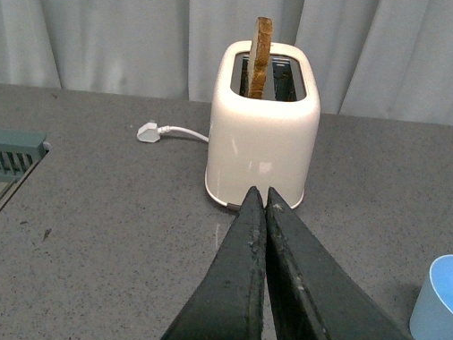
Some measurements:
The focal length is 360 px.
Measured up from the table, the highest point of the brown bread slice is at 23.3 cm.
